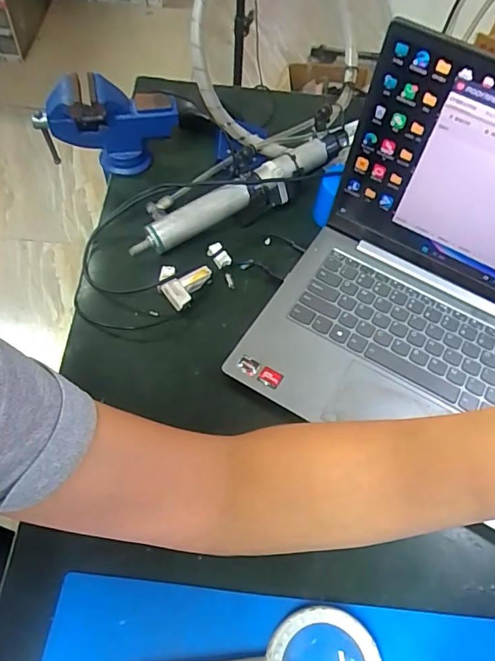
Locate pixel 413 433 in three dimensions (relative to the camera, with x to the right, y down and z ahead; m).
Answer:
(0.097, 0.060, 0.279)

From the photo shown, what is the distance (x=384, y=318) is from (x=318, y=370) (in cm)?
9.4

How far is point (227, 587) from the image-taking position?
13.98 inches

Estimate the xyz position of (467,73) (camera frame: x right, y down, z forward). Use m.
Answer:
(0.169, -0.197, 0.376)

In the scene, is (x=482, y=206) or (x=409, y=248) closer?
(x=482, y=206)

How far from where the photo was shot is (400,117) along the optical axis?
0.428 metres

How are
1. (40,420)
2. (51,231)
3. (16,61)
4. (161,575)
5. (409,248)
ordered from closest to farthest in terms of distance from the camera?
(40,420) < (161,575) < (409,248) < (51,231) < (16,61)

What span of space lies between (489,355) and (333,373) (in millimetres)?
161

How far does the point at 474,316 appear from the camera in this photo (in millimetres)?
493

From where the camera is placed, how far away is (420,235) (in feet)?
1.623

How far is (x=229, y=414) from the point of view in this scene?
1.409ft

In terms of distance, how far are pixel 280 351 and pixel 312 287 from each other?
86mm

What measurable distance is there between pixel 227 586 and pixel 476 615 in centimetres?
19.1

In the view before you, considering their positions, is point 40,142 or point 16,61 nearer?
point 40,142

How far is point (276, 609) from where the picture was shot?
34.8 cm

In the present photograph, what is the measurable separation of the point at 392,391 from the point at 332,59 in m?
2.241

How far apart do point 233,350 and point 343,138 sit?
0.951 ft

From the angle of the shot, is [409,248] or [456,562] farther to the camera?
[409,248]

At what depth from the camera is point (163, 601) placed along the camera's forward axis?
34.7cm

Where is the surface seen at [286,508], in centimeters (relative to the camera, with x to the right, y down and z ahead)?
(2.5, 11.1, 29.8)

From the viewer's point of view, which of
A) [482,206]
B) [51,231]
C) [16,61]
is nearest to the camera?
[482,206]

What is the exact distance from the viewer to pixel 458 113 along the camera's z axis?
40.1cm

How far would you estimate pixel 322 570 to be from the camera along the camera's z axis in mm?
366
